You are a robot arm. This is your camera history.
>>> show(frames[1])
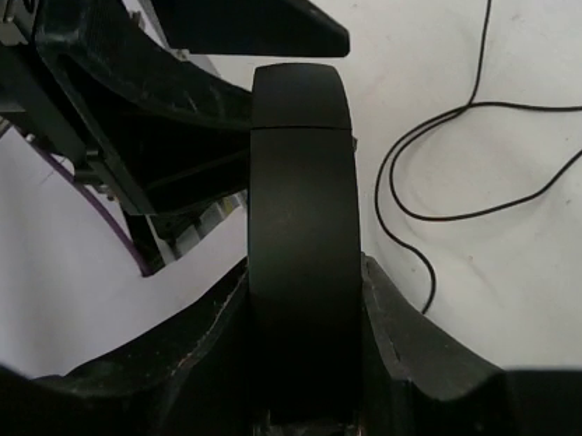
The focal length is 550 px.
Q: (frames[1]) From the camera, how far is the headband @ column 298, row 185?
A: 5 inches
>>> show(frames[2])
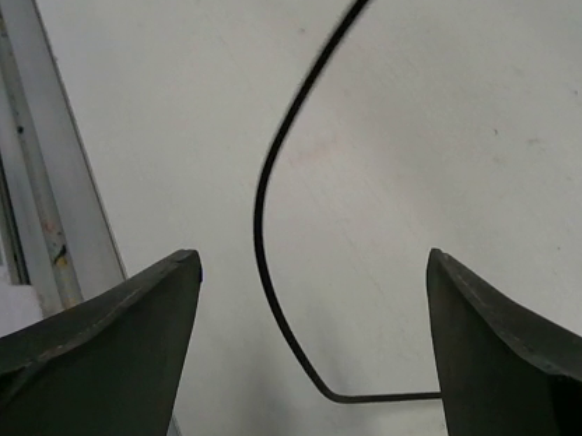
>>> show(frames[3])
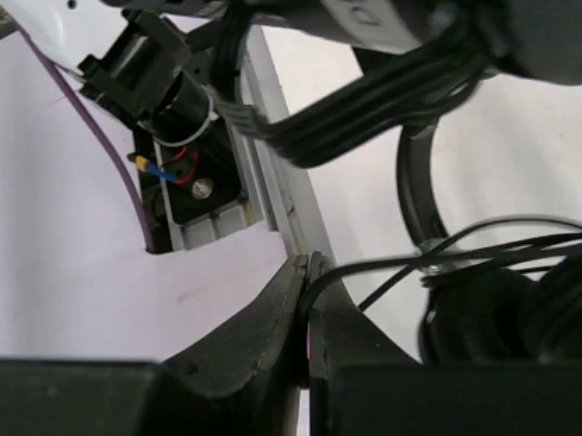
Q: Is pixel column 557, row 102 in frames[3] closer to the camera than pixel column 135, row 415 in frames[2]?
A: no
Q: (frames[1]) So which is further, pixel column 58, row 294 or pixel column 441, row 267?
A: pixel column 58, row 294
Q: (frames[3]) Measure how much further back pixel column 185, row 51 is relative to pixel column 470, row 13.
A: 14 inches
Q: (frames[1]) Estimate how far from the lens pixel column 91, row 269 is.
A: 21 inches
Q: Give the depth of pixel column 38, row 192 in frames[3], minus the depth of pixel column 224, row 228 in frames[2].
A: 13 inches
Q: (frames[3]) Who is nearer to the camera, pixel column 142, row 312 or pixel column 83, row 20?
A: pixel column 83, row 20
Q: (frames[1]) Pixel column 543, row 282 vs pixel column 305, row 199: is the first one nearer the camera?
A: no
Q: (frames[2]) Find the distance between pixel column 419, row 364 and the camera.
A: 8 inches
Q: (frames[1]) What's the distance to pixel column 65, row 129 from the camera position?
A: 7 inches
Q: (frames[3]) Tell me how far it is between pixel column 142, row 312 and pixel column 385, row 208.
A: 9 inches
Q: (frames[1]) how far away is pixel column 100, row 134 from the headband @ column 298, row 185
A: 3 inches
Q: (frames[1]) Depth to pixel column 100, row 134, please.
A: 6 inches
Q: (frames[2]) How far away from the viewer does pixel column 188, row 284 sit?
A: 6 inches
